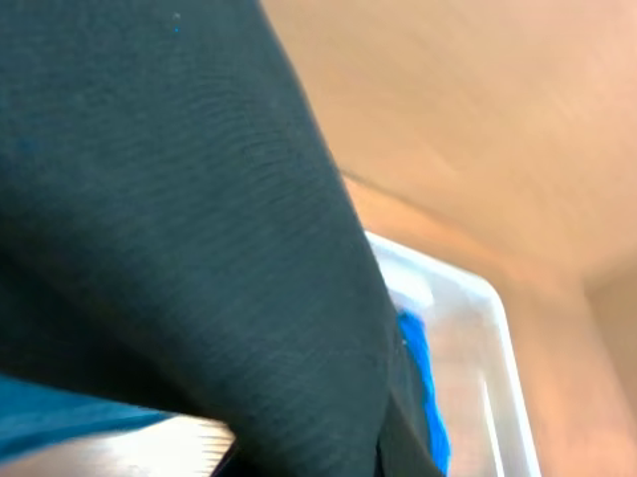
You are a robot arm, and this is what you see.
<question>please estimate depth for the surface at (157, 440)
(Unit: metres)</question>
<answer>Around 0.363 metres.</answer>
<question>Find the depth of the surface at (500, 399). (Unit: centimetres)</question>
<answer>Around 49.6 centimetres.</answer>
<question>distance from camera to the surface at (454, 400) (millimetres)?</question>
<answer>Around 568 millimetres.</answer>
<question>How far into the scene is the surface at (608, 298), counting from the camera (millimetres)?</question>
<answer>Around 1022 millimetres.</answer>
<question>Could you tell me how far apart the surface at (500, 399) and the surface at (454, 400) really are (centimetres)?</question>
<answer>Around 8.4 centimetres.</answer>
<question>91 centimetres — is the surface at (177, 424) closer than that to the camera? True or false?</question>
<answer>True.</answer>
